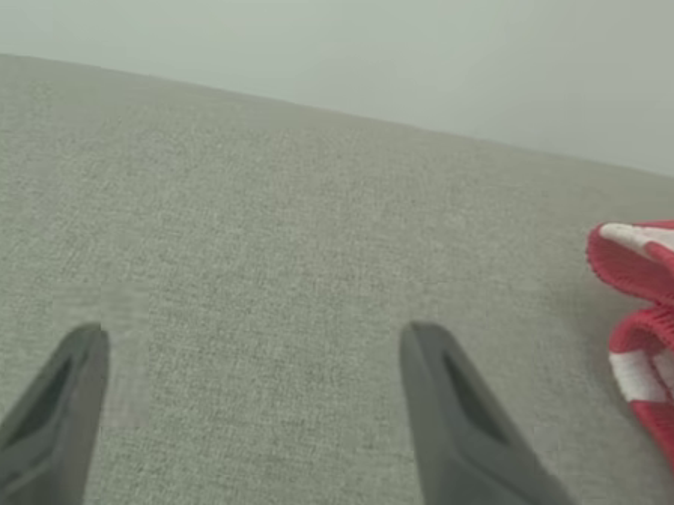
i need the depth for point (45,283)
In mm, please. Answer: approx. 247 mm
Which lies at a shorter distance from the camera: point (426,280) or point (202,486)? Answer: point (202,486)
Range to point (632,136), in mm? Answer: approx. 633 mm
